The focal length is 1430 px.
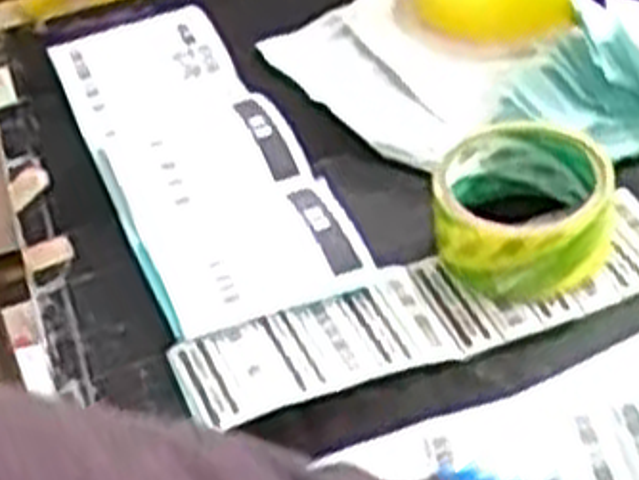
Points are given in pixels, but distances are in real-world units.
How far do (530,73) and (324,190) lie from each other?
15.5 cm

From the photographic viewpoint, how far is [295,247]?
735mm

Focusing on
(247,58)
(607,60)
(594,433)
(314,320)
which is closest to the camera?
(594,433)

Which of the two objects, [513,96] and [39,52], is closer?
[513,96]

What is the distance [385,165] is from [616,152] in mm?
131

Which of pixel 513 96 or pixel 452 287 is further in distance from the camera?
pixel 513 96

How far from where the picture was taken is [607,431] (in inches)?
25.40

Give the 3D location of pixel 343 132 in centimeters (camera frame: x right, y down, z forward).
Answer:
(1.4, -6.4, 85.5)

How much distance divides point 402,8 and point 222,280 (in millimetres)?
304

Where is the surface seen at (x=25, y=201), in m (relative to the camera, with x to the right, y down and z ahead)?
(-0.170, -0.022, 0.829)

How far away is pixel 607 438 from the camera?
0.644 meters

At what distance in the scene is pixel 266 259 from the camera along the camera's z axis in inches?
29.03

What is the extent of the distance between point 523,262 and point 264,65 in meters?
0.281

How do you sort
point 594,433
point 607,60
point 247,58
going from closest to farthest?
point 594,433 < point 607,60 < point 247,58

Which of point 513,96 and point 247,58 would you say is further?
point 247,58

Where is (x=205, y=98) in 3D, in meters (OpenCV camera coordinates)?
(-0.070, -0.087, 0.873)

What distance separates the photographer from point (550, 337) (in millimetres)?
702

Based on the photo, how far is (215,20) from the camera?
94.9cm

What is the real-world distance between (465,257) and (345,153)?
139 mm

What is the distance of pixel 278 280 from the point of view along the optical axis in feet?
2.382

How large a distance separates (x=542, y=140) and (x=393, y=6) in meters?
0.228

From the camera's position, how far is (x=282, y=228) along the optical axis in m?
0.751

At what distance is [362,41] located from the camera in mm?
910
